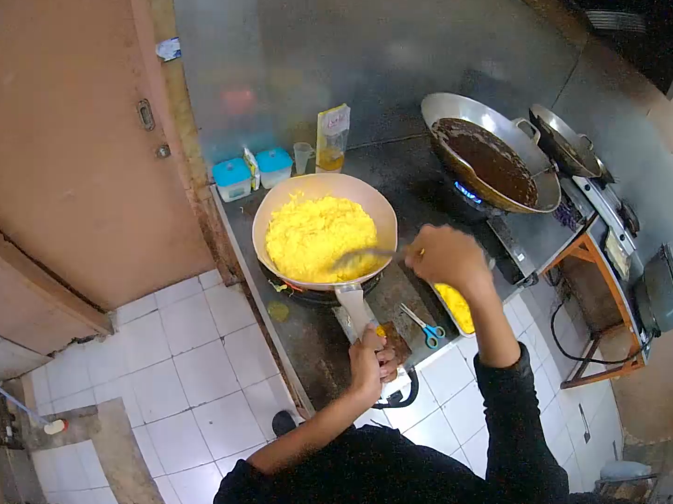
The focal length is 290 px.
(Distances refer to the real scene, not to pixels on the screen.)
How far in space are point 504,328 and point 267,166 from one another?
770 millimetres

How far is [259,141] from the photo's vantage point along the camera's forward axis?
0.818 meters

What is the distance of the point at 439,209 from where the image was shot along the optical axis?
0.945 meters

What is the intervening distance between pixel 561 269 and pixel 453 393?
5.488 ft

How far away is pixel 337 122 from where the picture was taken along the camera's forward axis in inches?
31.39

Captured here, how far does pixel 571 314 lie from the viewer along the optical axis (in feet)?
5.664

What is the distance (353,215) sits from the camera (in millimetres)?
664

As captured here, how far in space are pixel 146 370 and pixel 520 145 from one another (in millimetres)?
2032

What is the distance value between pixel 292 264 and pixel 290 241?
0.049 metres

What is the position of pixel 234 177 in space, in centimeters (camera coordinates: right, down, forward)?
(-29.3, -22.2, 78.0)

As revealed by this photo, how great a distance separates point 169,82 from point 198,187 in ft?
1.258

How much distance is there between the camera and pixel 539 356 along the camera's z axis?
5.006 ft

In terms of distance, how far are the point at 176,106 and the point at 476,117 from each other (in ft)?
3.165

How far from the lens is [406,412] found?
135.0 centimetres

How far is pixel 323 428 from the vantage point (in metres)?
0.352

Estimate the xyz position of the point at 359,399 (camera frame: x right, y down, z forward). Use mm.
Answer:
(36, 207, 368)

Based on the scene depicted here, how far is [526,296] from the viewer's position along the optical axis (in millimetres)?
1735

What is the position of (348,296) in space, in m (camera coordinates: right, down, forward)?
(0.021, 0.078, 0.501)
